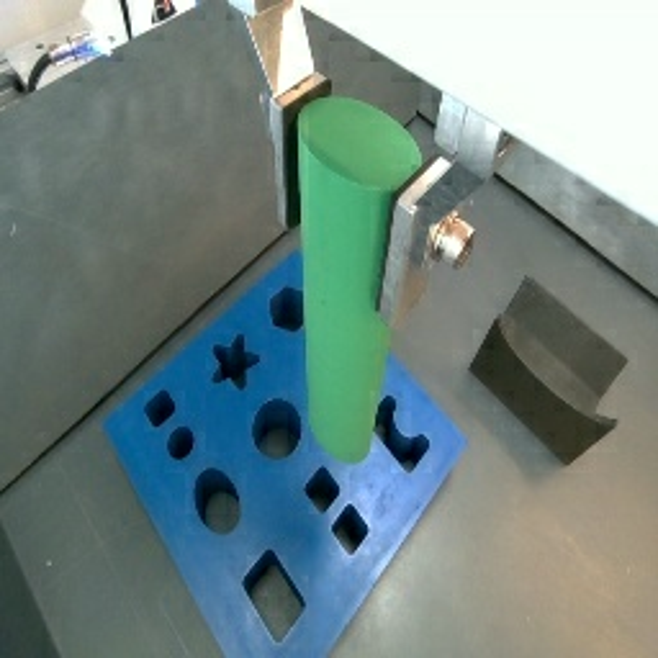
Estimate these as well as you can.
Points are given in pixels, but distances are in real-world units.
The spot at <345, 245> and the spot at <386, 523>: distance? 0.238 metres
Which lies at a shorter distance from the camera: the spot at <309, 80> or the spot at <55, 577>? the spot at <309, 80>
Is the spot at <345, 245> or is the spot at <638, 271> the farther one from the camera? the spot at <638, 271>
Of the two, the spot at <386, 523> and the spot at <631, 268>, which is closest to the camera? the spot at <386, 523>
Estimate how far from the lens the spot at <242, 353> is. 0.407 metres
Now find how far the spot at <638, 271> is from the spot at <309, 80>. 0.537 metres
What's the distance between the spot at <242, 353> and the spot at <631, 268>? 0.485 metres
